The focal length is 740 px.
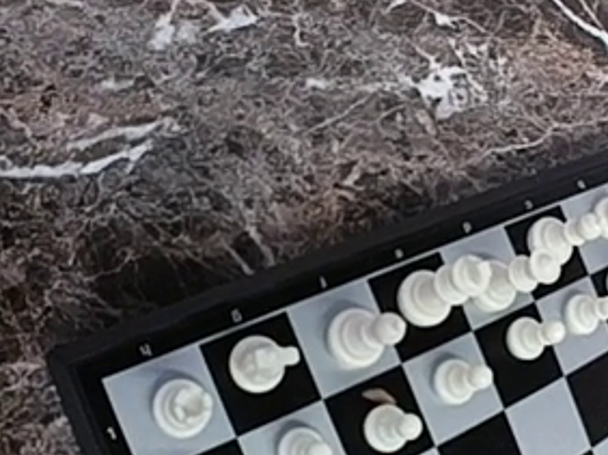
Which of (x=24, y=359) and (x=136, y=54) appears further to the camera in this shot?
(x=136, y=54)

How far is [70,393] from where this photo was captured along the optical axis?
216mm

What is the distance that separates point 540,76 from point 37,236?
230 mm

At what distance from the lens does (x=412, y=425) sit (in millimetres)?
223

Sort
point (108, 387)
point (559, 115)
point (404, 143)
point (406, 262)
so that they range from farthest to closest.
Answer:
point (559, 115), point (404, 143), point (406, 262), point (108, 387)

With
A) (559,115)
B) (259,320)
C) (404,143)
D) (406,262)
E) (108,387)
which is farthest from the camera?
(559,115)

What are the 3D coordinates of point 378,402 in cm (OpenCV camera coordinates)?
(2.5, 5.9, 24.5)

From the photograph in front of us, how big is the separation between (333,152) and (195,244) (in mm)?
66

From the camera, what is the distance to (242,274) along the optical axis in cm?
26.0

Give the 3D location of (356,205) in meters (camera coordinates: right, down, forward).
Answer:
(0.020, -0.008, 0.282)

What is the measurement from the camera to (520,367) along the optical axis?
0.871 feet

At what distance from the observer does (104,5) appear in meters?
0.27

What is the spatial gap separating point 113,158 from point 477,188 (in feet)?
0.48

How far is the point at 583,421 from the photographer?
26.8 cm

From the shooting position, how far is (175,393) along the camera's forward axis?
0.22 metres

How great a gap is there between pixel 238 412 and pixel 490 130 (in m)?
0.17

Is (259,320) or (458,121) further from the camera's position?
(458,121)

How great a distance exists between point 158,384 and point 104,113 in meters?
0.10

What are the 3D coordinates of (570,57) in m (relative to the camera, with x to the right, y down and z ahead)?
(0.128, -0.085, 0.340)

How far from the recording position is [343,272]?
0.831 feet

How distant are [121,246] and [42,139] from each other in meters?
0.05

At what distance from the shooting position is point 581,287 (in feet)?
0.93

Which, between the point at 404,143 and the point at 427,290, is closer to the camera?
the point at 427,290
